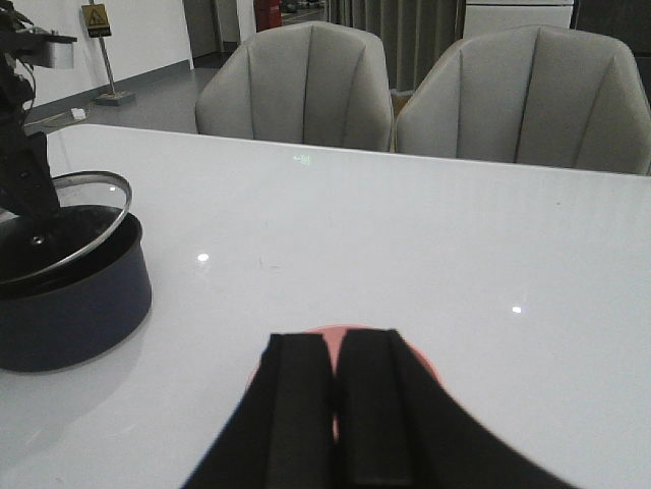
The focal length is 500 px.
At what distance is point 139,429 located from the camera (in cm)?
38.6

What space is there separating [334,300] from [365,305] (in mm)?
34

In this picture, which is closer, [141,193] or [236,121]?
[141,193]

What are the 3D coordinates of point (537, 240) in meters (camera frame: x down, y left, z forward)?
(0.008, -0.249, 0.600)

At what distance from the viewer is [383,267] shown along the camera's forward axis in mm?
566

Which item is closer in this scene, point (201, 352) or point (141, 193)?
point (201, 352)

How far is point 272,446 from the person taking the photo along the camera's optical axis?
0.078 m

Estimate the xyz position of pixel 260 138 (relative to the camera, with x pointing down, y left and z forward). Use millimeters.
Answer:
(-238, 170, 1238)

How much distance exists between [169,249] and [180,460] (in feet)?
1.030

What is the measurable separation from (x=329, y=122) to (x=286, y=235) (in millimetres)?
603

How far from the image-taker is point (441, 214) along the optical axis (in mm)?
670

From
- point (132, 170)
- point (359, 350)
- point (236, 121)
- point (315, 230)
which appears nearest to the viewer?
point (359, 350)

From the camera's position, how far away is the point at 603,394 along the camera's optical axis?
395 millimetres

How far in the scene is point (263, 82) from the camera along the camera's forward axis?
3.939 feet

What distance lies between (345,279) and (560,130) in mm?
681

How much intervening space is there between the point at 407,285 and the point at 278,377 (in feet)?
1.467

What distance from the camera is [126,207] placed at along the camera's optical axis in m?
0.484

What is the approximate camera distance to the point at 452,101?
105.3 centimetres

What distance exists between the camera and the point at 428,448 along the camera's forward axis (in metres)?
0.074

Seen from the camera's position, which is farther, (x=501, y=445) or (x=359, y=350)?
(x=359, y=350)

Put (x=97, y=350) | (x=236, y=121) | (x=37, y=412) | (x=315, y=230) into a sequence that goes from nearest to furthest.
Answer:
(x=37, y=412) → (x=97, y=350) → (x=315, y=230) → (x=236, y=121)

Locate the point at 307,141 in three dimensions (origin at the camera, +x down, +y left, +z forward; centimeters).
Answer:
(-23.0, 5.4, 123.5)

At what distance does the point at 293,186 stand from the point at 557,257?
38.9 centimetres
